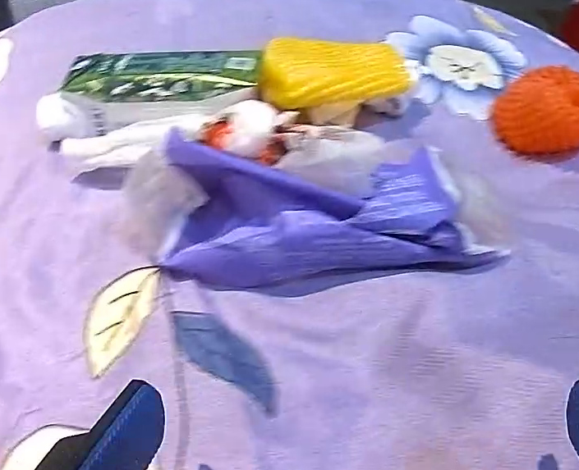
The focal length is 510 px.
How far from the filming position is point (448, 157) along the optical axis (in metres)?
0.302

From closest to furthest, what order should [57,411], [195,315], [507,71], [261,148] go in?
[57,411]
[195,315]
[261,148]
[507,71]

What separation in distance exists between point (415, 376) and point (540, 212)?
0.459 feet

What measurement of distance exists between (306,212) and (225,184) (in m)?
0.035

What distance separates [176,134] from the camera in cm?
19.1

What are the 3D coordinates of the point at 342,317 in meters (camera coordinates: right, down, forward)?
(0.021, 0.033, 0.201)

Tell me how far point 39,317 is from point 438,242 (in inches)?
6.91

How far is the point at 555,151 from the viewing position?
0.974 ft

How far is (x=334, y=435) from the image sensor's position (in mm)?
161

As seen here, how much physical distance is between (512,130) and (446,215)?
0.143m

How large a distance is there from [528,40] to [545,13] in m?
2.082

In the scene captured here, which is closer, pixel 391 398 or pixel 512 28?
pixel 391 398

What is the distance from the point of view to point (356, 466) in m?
0.151

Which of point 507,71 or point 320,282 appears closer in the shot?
point 320,282

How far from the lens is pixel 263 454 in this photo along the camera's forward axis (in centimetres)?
15.5

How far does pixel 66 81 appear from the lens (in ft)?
0.862

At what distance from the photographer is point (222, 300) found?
0.209 metres

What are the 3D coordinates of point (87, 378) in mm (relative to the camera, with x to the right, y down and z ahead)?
(-80, 54, 179)

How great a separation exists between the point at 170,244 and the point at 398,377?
11.2 centimetres

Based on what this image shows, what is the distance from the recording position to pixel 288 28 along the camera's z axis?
393mm

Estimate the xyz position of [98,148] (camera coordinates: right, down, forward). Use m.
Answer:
(-0.103, -0.045, 0.254)

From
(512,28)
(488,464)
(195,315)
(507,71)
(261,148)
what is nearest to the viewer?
(488,464)

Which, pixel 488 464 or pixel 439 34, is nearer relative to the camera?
pixel 488 464
